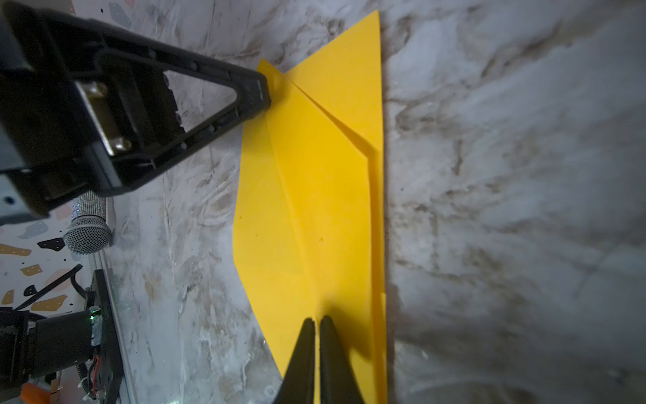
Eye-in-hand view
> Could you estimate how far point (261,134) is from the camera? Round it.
0.13 m.
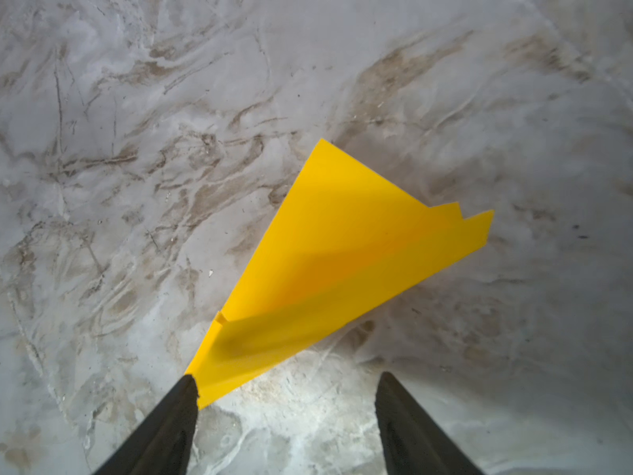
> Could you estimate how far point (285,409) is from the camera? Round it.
0.15 m.
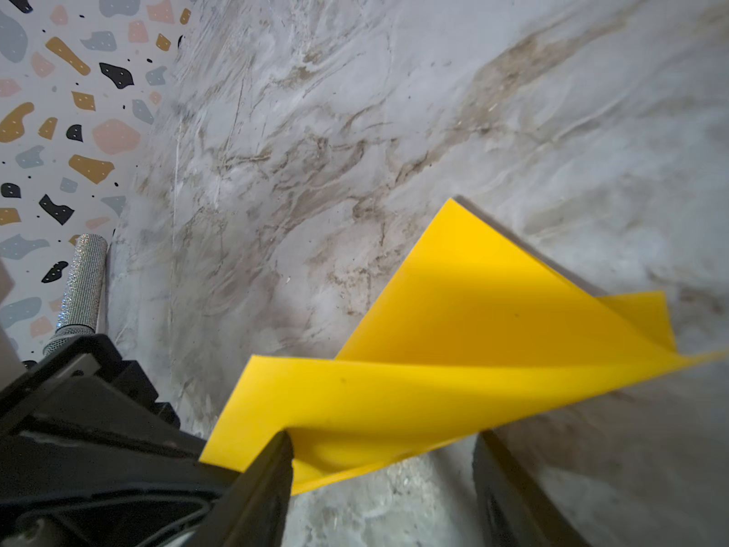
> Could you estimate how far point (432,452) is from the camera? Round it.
0.11 m.
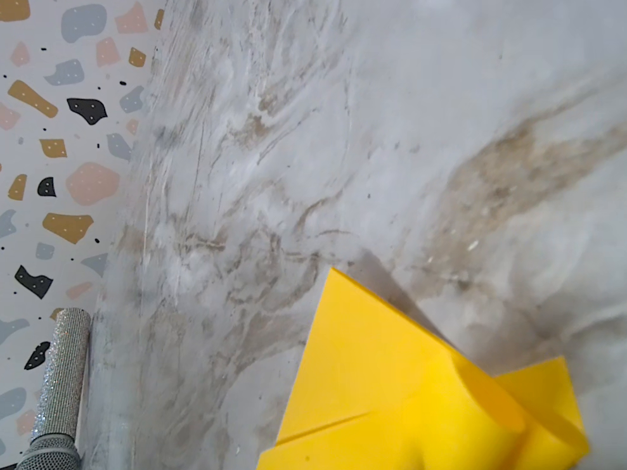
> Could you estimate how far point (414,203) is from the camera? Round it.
0.12 m.
